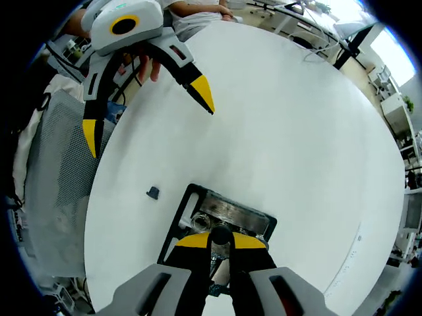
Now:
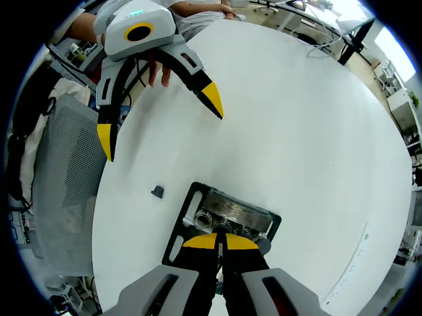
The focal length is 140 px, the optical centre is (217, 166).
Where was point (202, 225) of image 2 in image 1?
[200, 227]
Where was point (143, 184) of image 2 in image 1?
[137, 185]
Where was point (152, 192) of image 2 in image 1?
[147, 193]
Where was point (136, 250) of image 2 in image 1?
[131, 252]
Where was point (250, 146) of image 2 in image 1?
[246, 147]
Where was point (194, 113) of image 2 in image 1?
[190, 113]
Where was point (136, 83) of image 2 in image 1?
[131, 82]
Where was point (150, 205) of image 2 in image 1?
[145, 206]
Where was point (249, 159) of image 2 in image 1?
[245, 161]
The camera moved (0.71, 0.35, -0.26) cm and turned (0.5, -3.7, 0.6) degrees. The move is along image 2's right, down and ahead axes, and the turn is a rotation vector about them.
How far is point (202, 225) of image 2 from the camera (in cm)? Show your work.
Match in image 1: (200, 227)
Lens distortion: too large to triangulate
Depth ≈ 14.2 cm
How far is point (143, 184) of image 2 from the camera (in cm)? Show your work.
Match in image 1: (137, 185)
Lens distortion: too large to triangulate
Depth ≈ 20.3 cm
